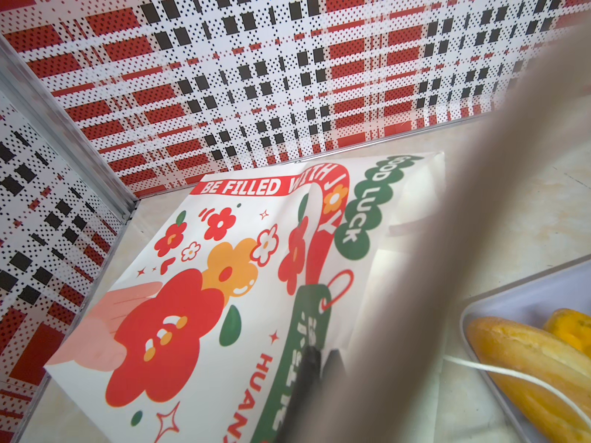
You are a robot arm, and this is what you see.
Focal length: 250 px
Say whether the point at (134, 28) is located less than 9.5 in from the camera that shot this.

no

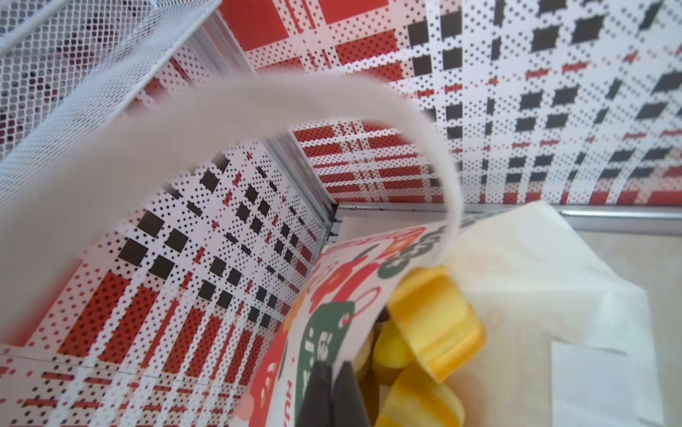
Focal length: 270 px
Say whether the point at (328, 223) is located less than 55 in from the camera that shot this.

yes

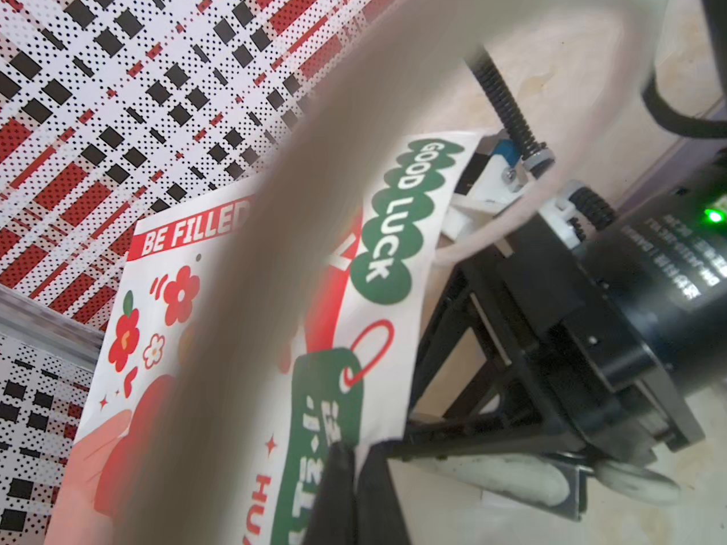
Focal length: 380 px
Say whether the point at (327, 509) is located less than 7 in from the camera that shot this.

yes

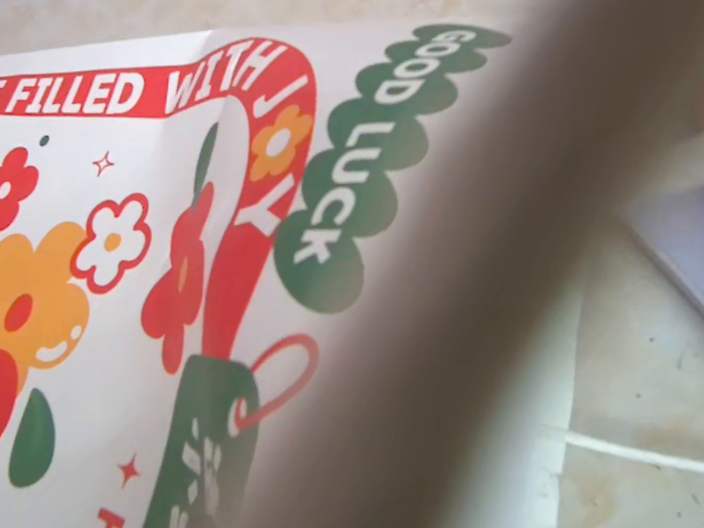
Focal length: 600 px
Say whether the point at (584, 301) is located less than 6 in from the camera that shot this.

no

